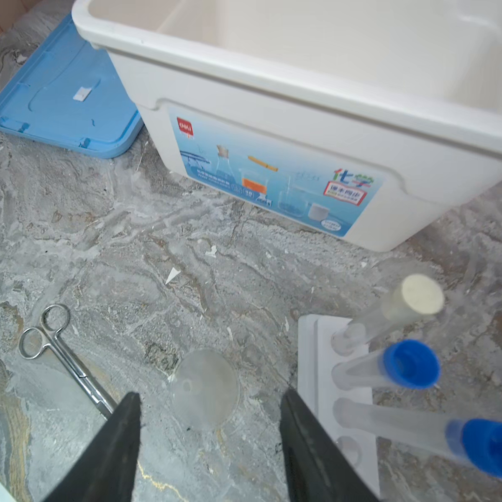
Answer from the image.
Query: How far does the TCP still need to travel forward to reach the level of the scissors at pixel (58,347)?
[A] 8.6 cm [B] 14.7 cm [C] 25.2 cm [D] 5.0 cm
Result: B
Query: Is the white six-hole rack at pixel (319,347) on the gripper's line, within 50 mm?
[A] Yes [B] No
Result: B
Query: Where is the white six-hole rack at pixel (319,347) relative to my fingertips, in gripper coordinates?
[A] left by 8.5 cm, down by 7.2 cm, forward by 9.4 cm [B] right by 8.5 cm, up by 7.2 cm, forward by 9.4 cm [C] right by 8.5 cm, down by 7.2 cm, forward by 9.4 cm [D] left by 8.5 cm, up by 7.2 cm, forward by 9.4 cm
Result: C
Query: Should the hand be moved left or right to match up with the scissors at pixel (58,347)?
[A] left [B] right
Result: A
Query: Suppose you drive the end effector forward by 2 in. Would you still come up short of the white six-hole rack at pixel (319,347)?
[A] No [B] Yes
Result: B
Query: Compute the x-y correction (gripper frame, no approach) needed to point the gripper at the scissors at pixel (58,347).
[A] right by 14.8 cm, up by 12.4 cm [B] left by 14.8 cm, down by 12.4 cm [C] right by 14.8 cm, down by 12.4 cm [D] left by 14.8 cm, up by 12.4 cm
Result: B
